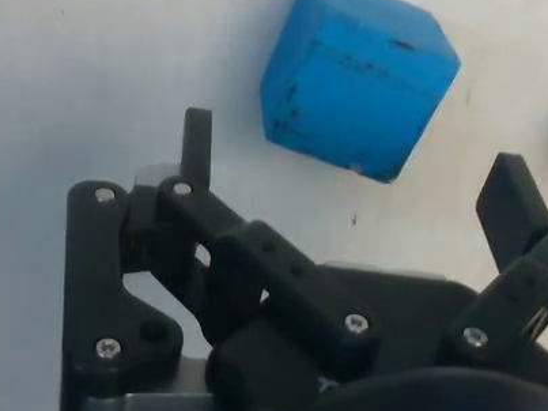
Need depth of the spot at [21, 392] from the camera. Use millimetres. 398 mm
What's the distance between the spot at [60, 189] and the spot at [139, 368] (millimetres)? 213 mm
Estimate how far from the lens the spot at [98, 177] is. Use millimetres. 340 mm
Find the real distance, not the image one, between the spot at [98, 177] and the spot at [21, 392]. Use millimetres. 129 mm
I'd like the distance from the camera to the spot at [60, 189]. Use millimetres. 342 mm
